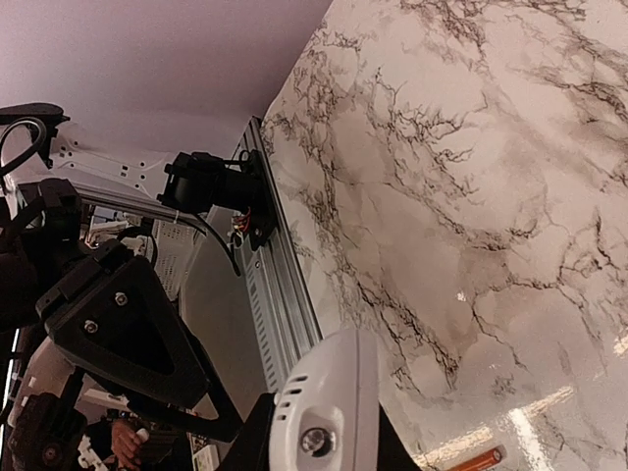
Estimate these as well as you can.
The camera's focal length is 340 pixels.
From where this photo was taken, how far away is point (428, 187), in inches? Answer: 9.9 inches
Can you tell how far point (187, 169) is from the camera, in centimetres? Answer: 44.0 centimetres
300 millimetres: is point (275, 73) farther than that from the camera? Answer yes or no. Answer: Yes
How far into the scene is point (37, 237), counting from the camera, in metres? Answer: 0.208 metres
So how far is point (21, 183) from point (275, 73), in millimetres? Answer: 501 millimetres
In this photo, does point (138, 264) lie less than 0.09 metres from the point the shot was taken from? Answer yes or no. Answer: No
